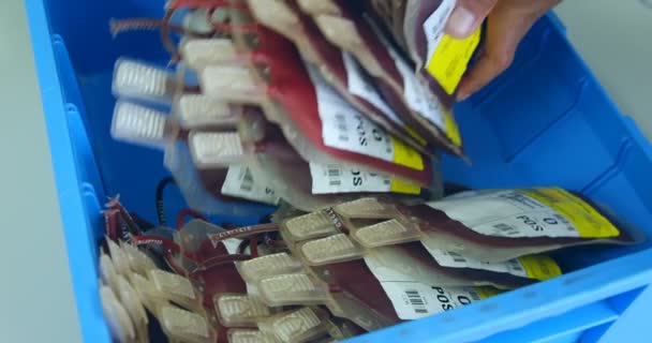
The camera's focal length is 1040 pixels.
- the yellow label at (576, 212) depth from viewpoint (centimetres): 65.0
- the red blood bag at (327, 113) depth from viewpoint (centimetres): 62.2
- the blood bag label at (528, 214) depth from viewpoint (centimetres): 64.1
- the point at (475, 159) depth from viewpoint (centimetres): 80.0
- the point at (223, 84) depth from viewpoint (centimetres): 61.2
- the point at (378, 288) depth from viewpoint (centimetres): 59.7
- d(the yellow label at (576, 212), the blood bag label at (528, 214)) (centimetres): 3.3
